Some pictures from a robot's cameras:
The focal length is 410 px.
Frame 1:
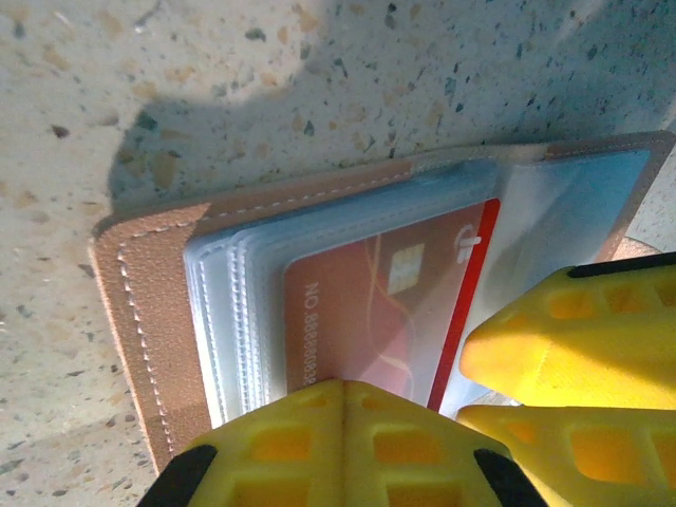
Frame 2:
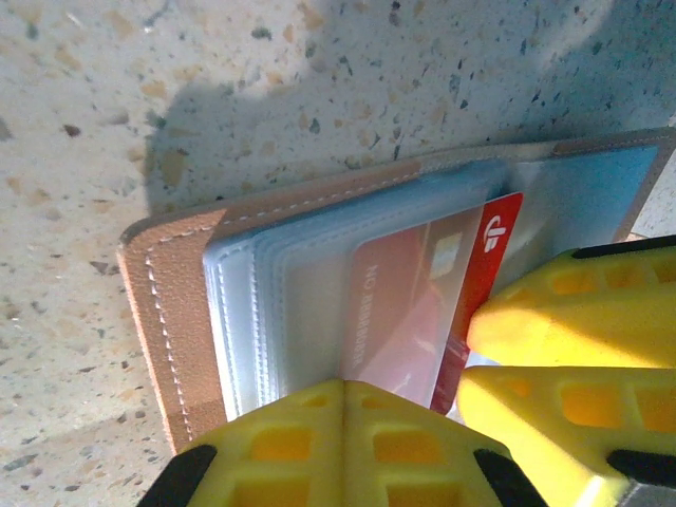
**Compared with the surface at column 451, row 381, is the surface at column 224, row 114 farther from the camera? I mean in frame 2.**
No

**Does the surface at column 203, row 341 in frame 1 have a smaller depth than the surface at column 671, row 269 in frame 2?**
Yes

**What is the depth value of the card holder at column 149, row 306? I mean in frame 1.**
6.6 cm

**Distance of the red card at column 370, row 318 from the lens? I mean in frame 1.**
8.8 cm

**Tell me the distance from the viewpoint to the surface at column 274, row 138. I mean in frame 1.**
6.7 cm

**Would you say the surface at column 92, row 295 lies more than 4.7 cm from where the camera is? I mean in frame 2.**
Yes

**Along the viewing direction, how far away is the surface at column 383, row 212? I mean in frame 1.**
7.7 cm

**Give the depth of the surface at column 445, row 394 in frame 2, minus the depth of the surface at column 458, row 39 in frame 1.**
4.9 cm

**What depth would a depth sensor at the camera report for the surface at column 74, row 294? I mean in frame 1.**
6.2 cm

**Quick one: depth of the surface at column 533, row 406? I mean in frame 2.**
8.4 cm

